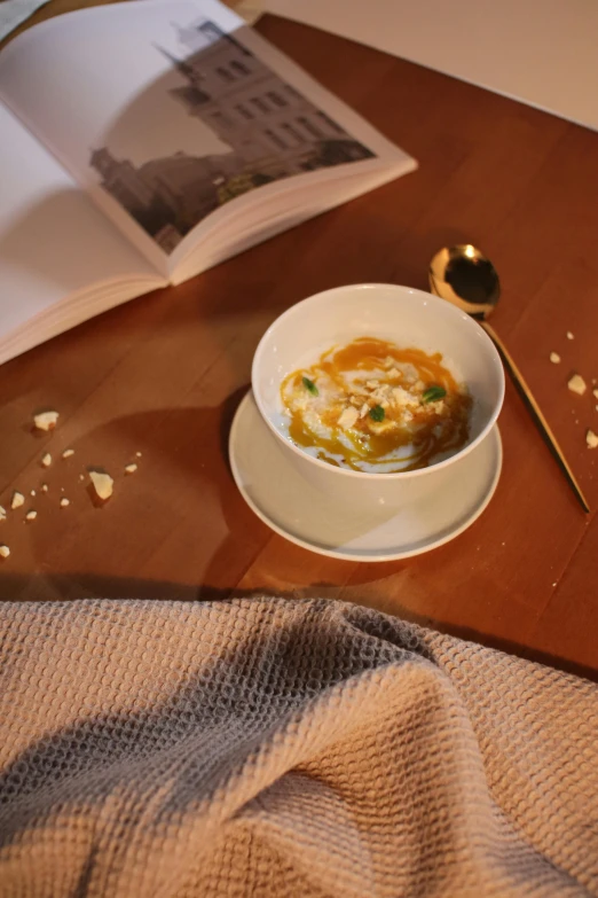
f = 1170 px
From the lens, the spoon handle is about 0.605 m away.
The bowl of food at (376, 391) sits 0.584 m from the camera.
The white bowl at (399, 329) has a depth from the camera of 0.607 m.
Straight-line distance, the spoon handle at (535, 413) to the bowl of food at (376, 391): 0.087 m.
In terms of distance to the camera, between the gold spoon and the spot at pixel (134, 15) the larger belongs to the spot at pixel (134, 15).
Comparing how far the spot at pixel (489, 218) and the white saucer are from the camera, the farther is the spot at pixel (489, 218).
